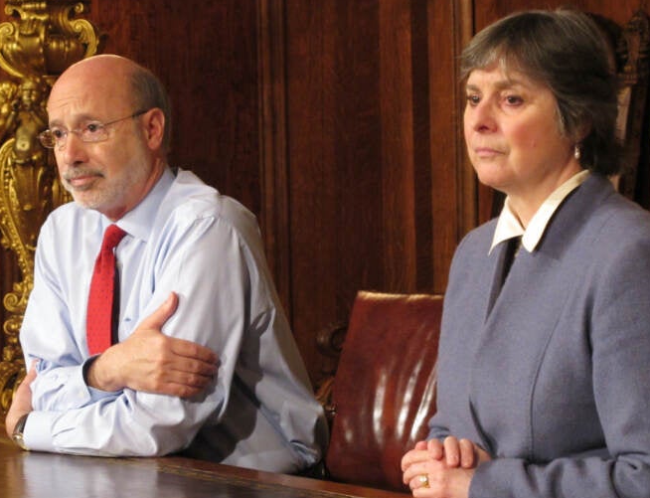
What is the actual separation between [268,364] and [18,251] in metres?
2.84

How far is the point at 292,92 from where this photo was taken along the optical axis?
9.37 metres

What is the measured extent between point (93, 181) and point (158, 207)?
0.56ft

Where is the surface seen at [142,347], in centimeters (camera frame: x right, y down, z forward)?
(-35, 19, 400)

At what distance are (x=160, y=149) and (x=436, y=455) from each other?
61.4 inches

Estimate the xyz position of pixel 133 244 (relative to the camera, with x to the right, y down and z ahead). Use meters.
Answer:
(-0.42, -0.01, 4.61)

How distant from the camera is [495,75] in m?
3.49

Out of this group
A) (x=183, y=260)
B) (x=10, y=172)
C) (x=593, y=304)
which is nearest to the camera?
(x=593, y=304)

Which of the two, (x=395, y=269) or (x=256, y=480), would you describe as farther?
(x=395, y=269)

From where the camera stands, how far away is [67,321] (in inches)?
186

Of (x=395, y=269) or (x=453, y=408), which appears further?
(x=395, y=269)

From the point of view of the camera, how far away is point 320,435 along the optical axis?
4400 millimetres

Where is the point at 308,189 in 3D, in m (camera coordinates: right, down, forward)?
(-0.07, -0.27, 9.34)

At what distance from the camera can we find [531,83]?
137 inches

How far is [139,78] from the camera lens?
4.70m

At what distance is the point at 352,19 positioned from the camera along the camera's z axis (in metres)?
8.97

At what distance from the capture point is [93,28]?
7020 millimetres

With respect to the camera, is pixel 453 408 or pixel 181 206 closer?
pixel 453 408

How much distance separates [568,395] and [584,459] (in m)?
0.13

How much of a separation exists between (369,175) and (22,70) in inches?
95.5

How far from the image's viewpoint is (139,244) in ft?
15.1

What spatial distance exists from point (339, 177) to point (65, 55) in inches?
96.1

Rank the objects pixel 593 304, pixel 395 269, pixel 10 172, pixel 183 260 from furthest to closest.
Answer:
pixel 395 269 → pixel 10 172 → pixel 183 260 → pixel 593 304
